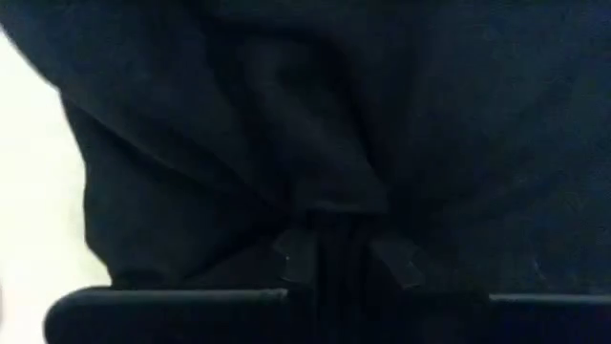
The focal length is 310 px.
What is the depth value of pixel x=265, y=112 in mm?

91

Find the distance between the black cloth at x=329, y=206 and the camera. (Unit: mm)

93

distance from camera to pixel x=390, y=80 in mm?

88

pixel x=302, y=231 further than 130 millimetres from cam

No.

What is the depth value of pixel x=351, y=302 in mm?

91

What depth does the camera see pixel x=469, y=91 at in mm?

89

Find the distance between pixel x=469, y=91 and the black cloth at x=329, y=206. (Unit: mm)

52

